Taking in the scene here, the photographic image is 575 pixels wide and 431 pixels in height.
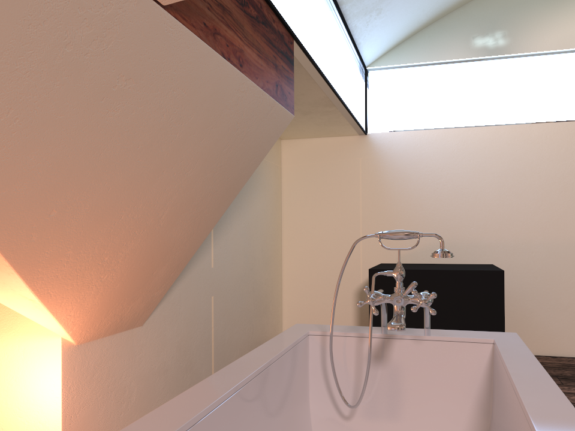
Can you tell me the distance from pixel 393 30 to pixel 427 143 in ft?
3.25

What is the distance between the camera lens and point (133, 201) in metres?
1.78

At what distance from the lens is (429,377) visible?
177 cm

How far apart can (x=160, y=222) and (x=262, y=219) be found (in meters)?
2.43

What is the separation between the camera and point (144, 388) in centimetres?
266

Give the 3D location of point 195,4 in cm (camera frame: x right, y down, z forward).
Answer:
(-26, -59, 151)

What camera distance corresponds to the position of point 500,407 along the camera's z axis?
149cm

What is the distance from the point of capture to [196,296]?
3.23 metres

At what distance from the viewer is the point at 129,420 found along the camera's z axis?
2536mm

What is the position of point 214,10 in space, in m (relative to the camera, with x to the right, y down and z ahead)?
(-0.22, -0.62, 1.64)

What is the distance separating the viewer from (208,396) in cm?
113

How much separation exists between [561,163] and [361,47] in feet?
6.22

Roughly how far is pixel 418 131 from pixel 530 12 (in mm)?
1332

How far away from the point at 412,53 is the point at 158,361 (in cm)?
347

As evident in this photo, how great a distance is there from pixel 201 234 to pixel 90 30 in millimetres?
1389

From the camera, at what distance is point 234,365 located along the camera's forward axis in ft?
4.58

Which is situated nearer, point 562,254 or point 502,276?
point 502,276

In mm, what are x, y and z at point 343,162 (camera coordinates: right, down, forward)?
(513, -485, 4859)

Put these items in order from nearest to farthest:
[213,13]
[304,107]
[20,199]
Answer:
[20,199]
[213,13]
[304,107]

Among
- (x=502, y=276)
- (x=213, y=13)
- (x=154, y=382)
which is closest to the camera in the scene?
(x=213, y=13)

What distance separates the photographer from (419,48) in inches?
187

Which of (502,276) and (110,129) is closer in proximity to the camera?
(110,129)

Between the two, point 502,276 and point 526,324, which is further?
point 526,324
